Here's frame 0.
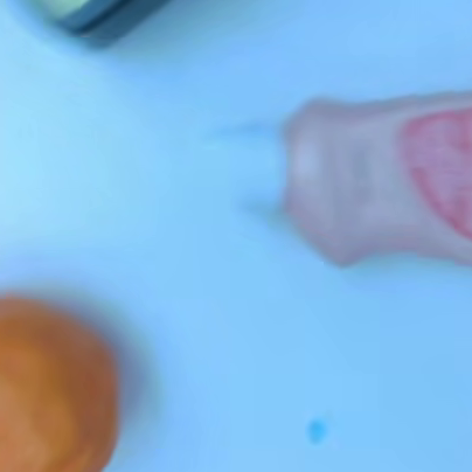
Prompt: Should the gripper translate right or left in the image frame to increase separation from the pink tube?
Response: left

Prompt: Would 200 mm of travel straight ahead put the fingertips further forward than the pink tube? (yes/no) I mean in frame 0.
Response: Yes.

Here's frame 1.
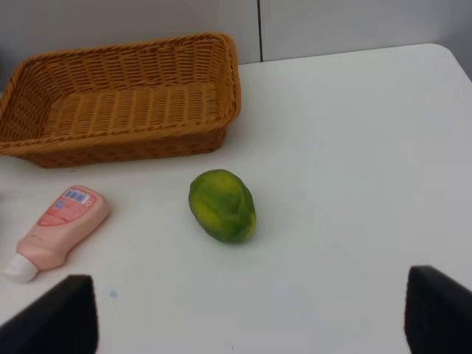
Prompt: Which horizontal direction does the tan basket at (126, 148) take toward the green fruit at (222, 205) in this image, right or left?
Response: right

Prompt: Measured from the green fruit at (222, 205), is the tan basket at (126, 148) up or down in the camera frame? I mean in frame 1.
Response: up

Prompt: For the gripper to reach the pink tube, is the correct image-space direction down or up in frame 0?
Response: up

